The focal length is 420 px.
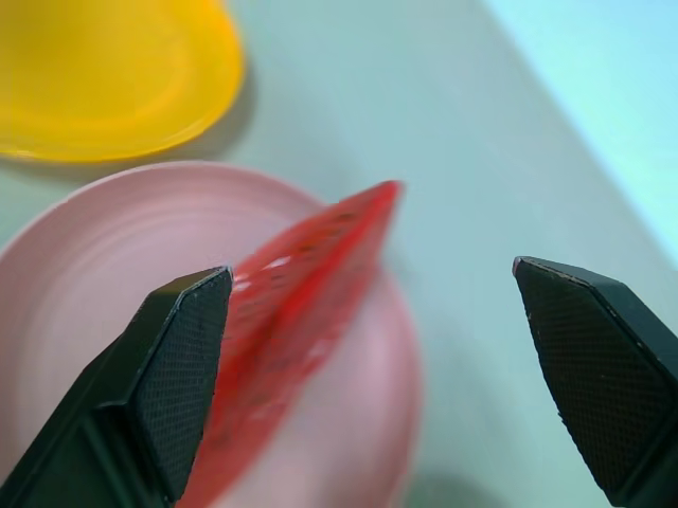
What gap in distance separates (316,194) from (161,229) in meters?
0.097

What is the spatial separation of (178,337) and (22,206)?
0.537 feet

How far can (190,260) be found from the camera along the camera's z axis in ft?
0.672

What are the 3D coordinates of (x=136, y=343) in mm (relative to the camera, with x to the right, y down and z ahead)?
(-31, 14, 65)

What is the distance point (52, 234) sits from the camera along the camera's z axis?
17.4 centimetres

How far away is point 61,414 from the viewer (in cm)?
5.7

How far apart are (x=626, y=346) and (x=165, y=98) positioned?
0.257 m

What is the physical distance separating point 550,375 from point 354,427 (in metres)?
0.137

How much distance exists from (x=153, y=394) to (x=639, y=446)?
2.91 inches

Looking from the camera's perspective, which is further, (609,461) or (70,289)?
(70,289)

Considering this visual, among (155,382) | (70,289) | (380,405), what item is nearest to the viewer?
(155,382)

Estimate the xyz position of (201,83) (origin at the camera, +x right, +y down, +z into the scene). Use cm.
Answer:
(-8.3, -10.7, 26.1)

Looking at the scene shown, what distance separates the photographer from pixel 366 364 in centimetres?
22.1

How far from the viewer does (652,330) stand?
0.216 ft

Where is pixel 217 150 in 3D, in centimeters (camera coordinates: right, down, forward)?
(-6.8, -6.1, 24.6)

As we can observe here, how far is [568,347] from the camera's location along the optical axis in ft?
0.263

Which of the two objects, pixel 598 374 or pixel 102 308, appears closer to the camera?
pixel 598 374

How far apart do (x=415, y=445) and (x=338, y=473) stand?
4.5 cm

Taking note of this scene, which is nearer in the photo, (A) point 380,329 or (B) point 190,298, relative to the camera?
(B) point 190,298

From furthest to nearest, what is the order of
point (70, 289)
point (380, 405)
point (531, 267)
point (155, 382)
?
point (380, 405), point (70, 289), point (531, 267), point (155, 382)

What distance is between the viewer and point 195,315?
0.078 meters

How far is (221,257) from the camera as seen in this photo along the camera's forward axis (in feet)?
0.699

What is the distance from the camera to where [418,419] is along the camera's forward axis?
22.0cm
